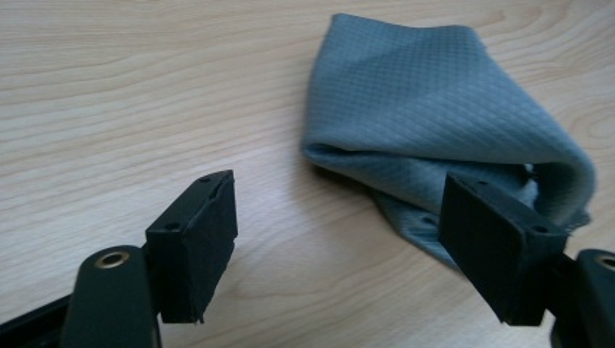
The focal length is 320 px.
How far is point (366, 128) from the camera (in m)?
0.12
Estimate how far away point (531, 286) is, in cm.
6.5
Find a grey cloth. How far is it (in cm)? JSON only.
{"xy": [421, 112], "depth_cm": 11.6}
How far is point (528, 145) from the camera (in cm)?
10.9
